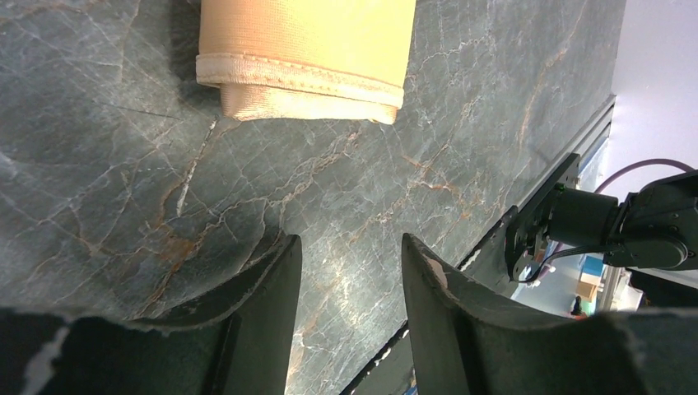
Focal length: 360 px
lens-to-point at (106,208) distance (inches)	4.0
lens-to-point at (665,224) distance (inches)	12.1
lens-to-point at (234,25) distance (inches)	3.7
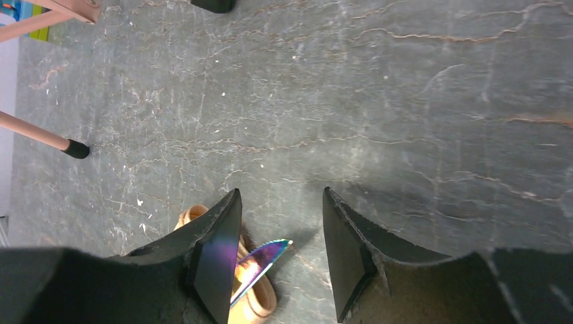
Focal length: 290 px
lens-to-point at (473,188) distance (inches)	4.8
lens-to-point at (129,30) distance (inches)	11.5
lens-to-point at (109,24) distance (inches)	12.5
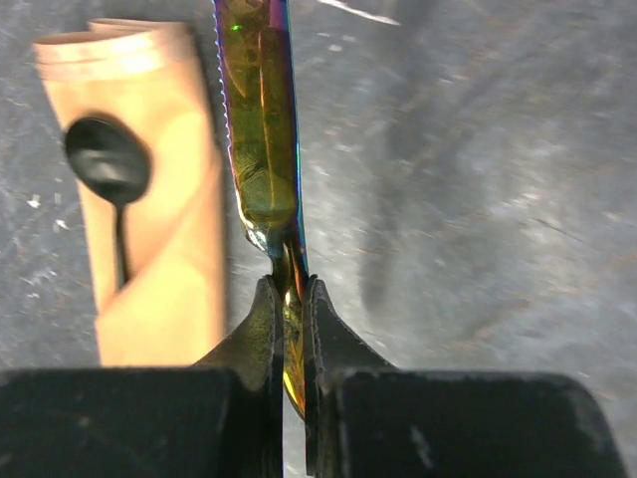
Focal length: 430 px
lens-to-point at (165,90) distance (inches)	7.9
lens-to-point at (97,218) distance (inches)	9.9
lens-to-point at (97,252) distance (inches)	10.2
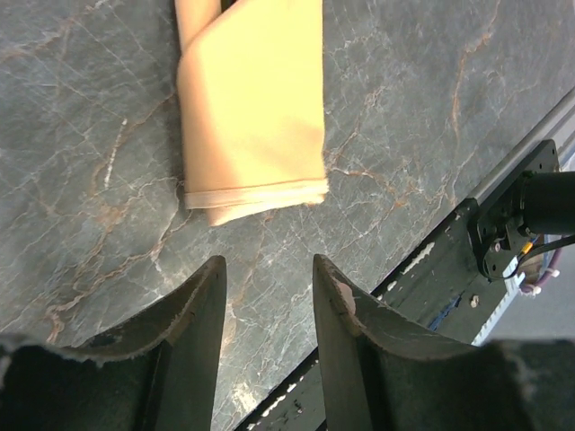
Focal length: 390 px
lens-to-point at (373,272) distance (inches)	11.1
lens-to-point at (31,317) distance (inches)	6.0
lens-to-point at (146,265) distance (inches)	7.2
